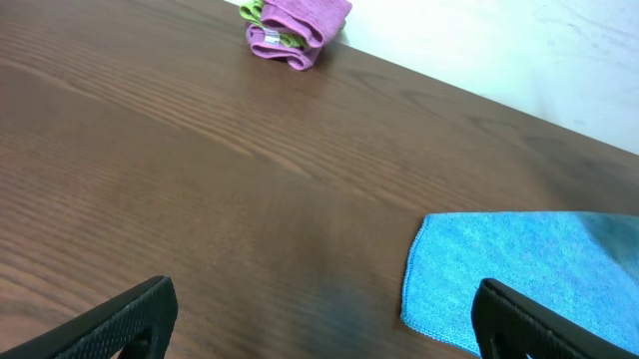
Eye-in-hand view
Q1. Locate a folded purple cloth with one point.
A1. (x=299, y=29)

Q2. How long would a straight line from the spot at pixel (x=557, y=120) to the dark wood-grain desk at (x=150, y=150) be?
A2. approximately 667 mm

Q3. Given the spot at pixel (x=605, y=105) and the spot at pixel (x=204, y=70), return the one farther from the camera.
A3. the spot at pixel (x=605, y=105)

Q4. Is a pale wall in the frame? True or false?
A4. true

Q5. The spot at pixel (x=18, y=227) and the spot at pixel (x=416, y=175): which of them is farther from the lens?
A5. the spot at pixel (x=416, y=175)

